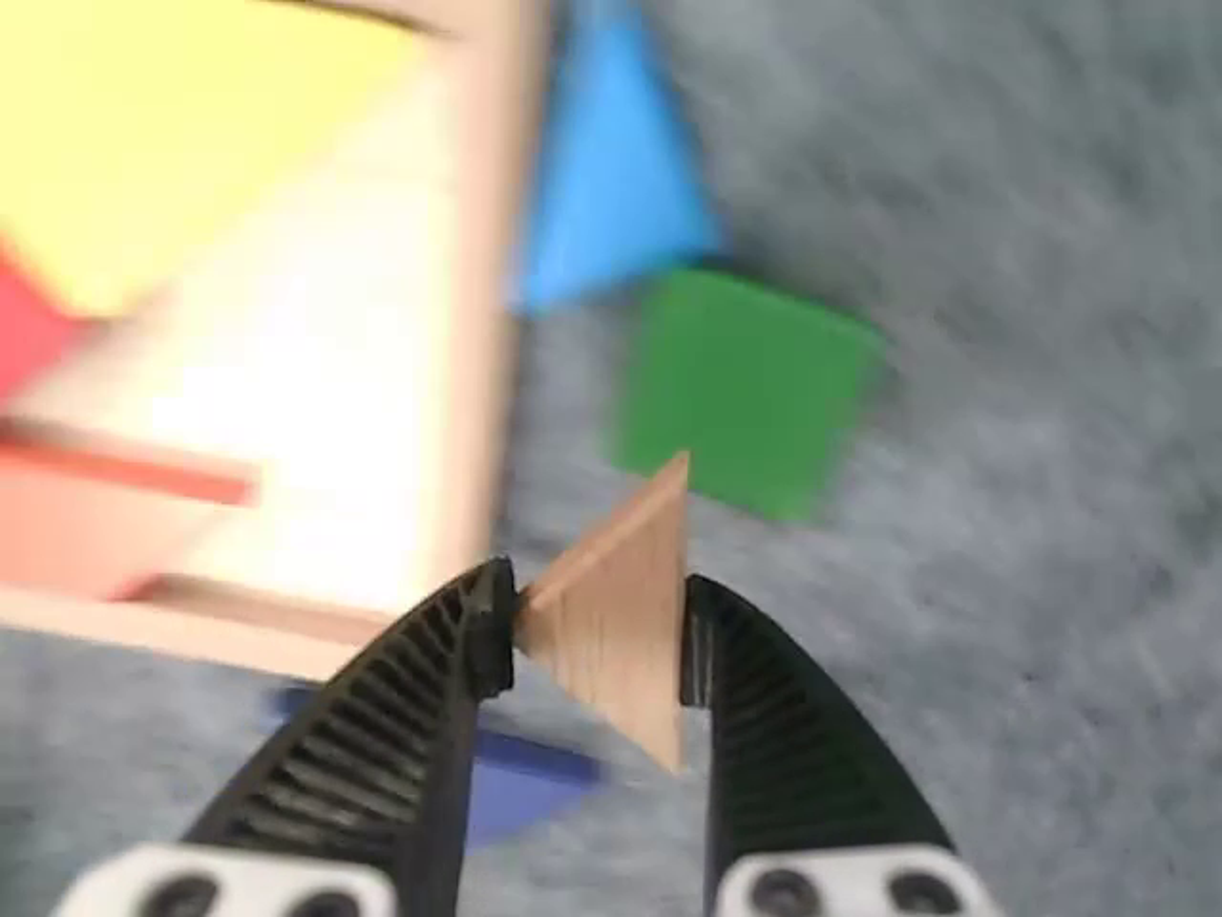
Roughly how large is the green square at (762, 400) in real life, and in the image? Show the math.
Physical span ≈ 3.5 cm
Opposite edges: (637, 357), (847, 429)
Span in the image = √((847 - 637)² + (429 - 357)²) = 222 px
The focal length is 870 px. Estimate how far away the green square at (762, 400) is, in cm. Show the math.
Depth = focal length × physical span / span in the image = 870 × 3.5 / 222 = 13.7 cm
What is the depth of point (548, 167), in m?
0.125
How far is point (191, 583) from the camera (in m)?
0.163
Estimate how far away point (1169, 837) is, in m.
0.178
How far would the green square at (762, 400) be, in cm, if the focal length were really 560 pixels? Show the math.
Depth = focal length × physical span / span in the image = 560 × 3.5 / 222 = 8.8 cm
